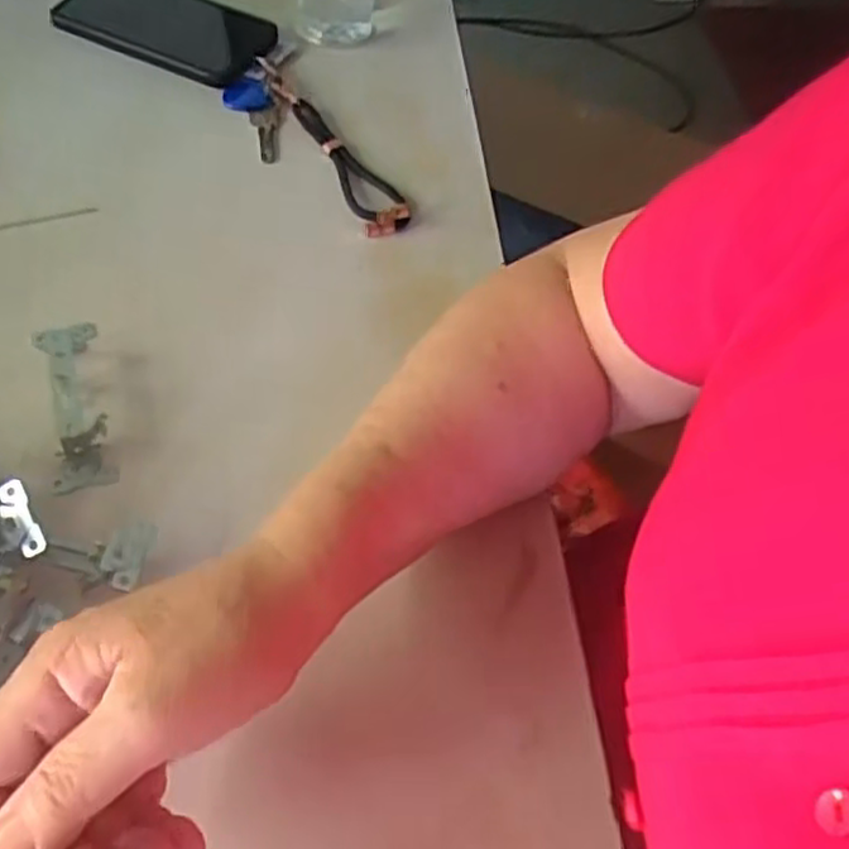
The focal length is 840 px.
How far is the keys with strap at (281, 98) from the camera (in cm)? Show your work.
Opposite edges: (247, 71), (394, 233)
True span ≈ 14.8 cm
Span in pixels = √((394 - 247)² + (233 - 71)²) = 219 px
Distance = focal length · true span / span in pixels = 840 · 14.8 / 219 = 56.8 cm
